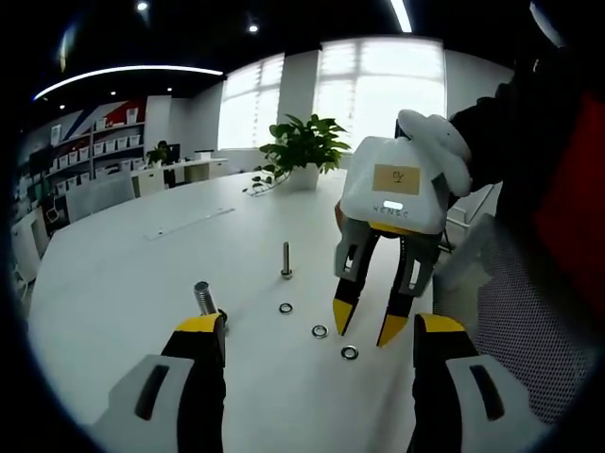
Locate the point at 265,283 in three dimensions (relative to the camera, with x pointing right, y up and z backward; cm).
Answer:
(-7.3, -8.2, -28.9)

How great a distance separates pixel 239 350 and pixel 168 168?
305.6cm

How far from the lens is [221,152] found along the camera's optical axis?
3.680 meters

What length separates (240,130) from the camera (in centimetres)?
334.4

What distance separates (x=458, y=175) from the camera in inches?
3.18

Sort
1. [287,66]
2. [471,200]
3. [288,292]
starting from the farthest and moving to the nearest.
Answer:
[287,66], [471,200], [288,292]

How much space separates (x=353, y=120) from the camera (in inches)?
89.01

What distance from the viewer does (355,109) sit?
2188 mm

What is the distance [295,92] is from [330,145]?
238.3 centimetres

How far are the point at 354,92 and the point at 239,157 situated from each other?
7.873ft

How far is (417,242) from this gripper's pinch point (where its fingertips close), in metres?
0.100

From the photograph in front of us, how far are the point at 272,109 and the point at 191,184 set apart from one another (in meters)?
2.602

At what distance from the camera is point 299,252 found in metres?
0.386

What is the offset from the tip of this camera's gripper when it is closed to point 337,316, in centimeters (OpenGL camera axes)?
(2.1, -2.8, -6.9)

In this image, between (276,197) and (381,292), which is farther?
(276,197)

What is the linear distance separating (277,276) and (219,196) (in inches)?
22.48

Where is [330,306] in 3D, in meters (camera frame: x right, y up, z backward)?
(0.023, -0.104, -0.255)

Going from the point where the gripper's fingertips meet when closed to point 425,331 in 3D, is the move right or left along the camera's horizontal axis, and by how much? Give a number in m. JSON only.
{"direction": "right", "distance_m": 0.054}

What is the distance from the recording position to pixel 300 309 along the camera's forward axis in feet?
0.808

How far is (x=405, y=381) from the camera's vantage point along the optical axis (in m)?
0.144

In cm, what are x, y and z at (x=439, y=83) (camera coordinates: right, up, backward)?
(148.1, 172.8, -151.6)

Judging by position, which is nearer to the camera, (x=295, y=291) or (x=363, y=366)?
(x=363, y=366)

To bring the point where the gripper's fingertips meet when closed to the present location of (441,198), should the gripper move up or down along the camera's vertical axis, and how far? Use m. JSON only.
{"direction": "up", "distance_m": 0.076}

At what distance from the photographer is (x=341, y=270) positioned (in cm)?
18.1

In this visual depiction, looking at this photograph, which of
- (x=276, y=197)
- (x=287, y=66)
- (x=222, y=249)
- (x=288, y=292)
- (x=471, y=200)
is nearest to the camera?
(x=288, y=292)

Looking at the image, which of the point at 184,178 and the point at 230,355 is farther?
the point at 184,178

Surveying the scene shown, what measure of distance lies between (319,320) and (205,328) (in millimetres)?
171
